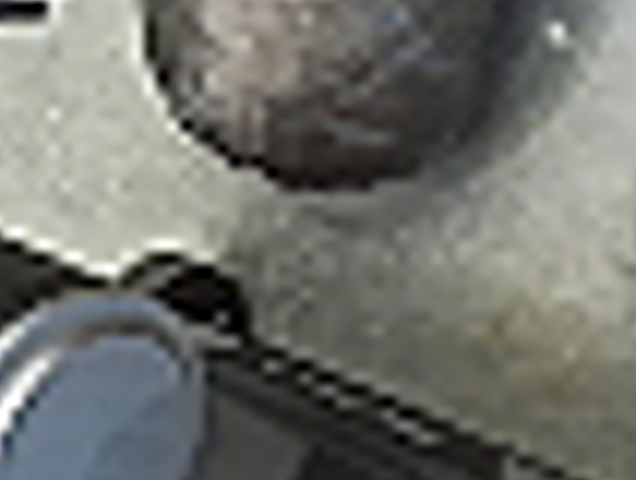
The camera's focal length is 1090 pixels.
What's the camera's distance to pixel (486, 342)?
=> 82.3 centimetres.
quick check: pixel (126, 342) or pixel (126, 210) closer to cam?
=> Pixel (126, 342).
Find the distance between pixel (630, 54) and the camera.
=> 72.4 centimetres.
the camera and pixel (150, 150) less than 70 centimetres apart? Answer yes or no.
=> No.
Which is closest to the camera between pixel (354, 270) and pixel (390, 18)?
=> Pixel (390, 18).
